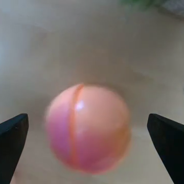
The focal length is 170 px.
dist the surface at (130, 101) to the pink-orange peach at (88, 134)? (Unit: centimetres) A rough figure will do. 5 cm or so.
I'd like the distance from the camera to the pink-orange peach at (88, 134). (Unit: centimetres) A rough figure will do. The camera is 9 cm from the pink-orange peach at (88, 134).
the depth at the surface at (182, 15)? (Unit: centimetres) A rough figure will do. The camera is 12 cm from the surface at (182, 15).
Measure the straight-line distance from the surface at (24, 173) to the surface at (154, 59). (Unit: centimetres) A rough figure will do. 13 cm or so.
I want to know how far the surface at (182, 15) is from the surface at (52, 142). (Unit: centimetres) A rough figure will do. ~12 cm
